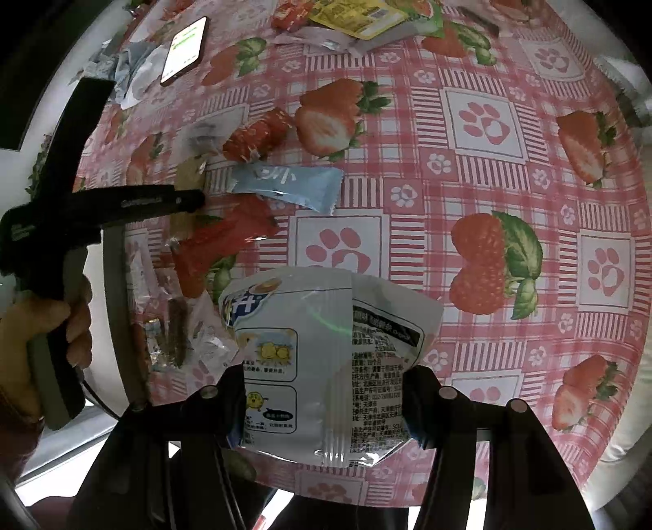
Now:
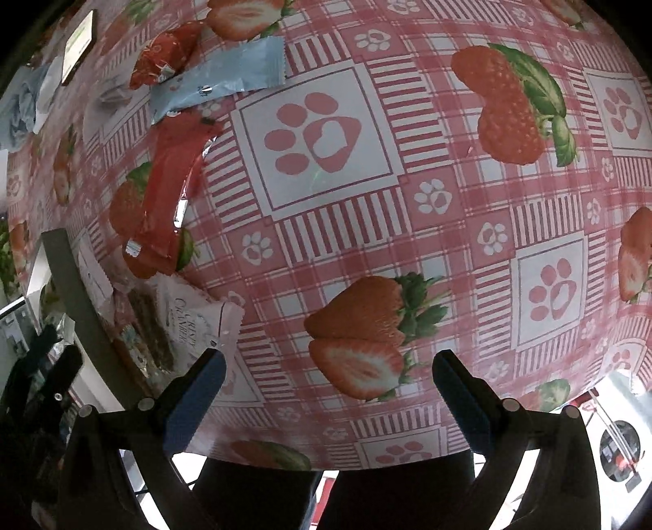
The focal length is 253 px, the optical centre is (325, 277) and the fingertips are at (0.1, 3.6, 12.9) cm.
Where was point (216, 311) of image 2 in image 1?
[234, 346]
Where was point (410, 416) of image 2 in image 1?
[342, 464]
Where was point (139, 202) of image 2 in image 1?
[202, 240]
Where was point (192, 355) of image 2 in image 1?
[203, 364]
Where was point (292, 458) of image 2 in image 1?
[242, 466]
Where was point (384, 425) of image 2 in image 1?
[323, 463]
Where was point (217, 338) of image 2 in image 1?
[229, 360]
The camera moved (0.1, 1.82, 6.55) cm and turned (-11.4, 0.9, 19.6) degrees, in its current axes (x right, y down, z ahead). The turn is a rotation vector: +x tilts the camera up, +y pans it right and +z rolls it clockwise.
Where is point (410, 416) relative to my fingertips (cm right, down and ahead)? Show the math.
Same point in image 1: (342, 464)
Lens distortion: too large to triangulate
Depth by eye: about 19.0 cm
Right of the camera: about 7.5 cm
Down from the camera: about 12.3 cm
Offset = (right, down, depth) - fingertips = (7.5, 12.3, 19.0) - (0.1, 3.6, 12.9) = (7.4, 8.7, 6.1) cm
Between the fingers? no
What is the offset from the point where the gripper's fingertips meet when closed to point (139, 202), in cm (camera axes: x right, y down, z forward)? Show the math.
Same point in image 1: (202, 240)
Lens distortion: too large to triangulate
Depth by eye: about 12.9 cm
Right of the camera: about -12.5 cm
Down from the camera: about -5.0 cm
Offset = (right, down, depth) - fingertips = (-12.5, -5.0, 12.9) - (0.1, 3.6, 12.9) = (-12.6, -8.6, 0.0) cm
Between the fingers? no
